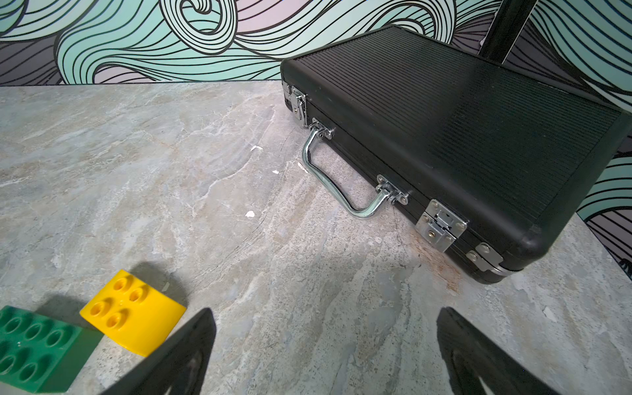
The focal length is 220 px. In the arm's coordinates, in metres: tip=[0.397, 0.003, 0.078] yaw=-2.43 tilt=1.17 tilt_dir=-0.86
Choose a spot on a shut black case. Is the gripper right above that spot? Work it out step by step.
Shut black case: at (444, 137)
Going straight down, the gripper lands at: (320, 351)
Gap right in the image ≈ 0.103 m
Gap up in the image ≈ 0.138 m
Image right, in the arm's axes = (cos(yaw), sin(yaw)) = (cos(-2.43), sin(-2.43)) = (-0.757, -0.653)
Image up, in the arm's axes = (-sin(yaw), cos(yaw)) = (0.653, -0.757)
Move = gap right × image right + gap up × image up = 0.103 × (-0.757, -0.653) + 0.138 × (0.653, -0.757) = (0.012, -0.172) m
Goal = tip + move = (0.397, 0.003) + (0.012, -0.172) = (0.409, -0.169) m
Length of the move = √(0.012² + (-0.172)²) = 0.172 m
Lined up (within 0.02 m)? 0.172 ≥ 0.02, so no
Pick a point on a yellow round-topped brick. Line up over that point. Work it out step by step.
Yellow round-topped brick: at (137, 307)
Going straight down, the gripper lands at: (320, 351)
Gap right in the image ≈ -0.126 m
Gap up in the image ≈ 0.019 m
Image right, in the arm's axes = (cos(yaw), sin(yaw)) = (cos(-2.43), sin(-2.43)) = (-0.757, -0.653)
Image up, in the arm's axes = (-sin(yaw), cos(yaw)) = (0.653, -0.757)
Move = gap right × image right + gap up × image up = -0.126 × (-0.757, -0.653) + 0.019 × (0.653, -0.757) = (0.108, 0.068) m
Goal = tip + move = (0.397, 0.003) + (0.108, 0.068) = (0.505, 0.071) m
Length of the move = √(0.108² + 0.068²) = 0.128 m
Lined up before moving (within 0.02 m)? 0.128 ≥ 0.02, so no
